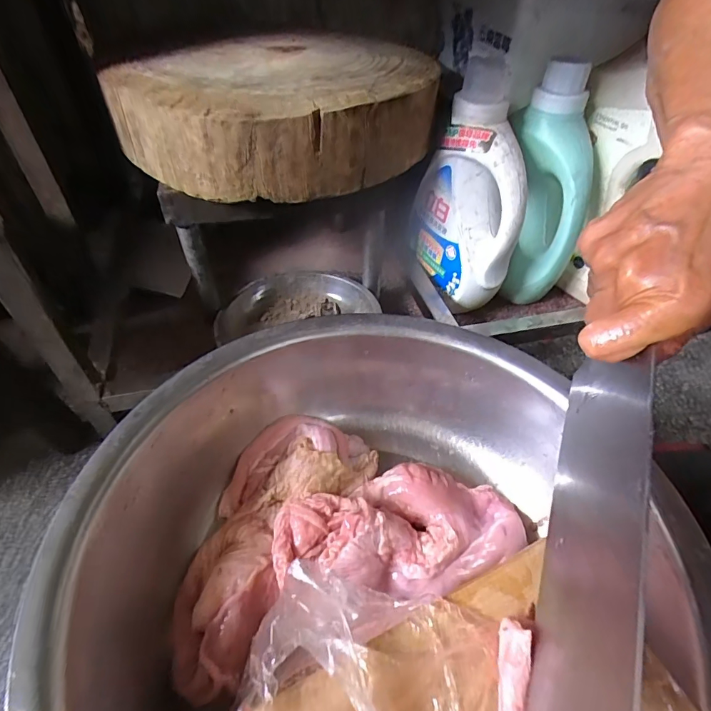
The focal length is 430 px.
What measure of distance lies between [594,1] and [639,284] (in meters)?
0.558

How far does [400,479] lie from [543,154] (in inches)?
17.20

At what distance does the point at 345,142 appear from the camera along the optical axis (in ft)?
1.343

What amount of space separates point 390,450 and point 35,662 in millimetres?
322

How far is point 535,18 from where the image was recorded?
1.705 ft

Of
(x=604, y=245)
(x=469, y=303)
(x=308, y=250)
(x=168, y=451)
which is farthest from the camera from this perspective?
(x=308, y=250)

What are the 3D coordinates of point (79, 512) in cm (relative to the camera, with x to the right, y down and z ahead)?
(-18.9, 10.8, 29.5)

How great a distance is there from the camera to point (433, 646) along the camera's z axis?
0.750ft

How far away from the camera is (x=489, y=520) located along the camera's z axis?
404 millimetres

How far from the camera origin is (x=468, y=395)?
1.453 ft

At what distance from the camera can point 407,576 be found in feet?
1.174

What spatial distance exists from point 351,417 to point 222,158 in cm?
28.7

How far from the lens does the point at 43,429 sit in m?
0.445

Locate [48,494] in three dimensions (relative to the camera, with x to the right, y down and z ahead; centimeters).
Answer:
(-30.7, 13.9, 43.0)

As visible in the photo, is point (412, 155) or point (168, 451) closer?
point (168, 451)

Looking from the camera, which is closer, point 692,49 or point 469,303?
point 692,49

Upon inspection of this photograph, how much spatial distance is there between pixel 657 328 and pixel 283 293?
1.654ft

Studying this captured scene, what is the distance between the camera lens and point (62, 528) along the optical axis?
28.2 cm

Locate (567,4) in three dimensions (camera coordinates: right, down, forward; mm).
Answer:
(260, -431, 528)

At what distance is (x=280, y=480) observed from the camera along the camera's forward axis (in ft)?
1.318

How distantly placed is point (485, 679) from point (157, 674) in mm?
237

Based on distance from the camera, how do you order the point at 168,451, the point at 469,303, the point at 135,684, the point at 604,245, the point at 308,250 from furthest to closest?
1. the point at 308,250
2. the point at 469,303
3. the point at 168,451
4. the point at 135,684
5. the point at 604,245

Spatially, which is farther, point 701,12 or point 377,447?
point 377,447
